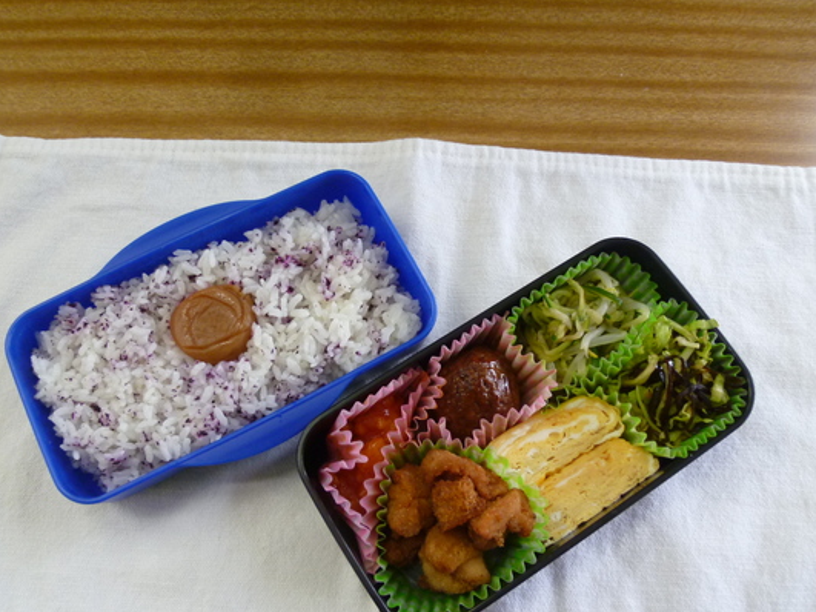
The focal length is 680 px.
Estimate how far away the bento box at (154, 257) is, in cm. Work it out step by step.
Opposite edges: (26, 414), (414, 259)
Physical span ~ 20.1 cm
Span in pixels = sqrt((414 - 26)**2 + (414 - 259)**2) = 418 px
Depth = focal length * physical span / span in pixels = 680 * 20.1 / 418 = 32.7 cm
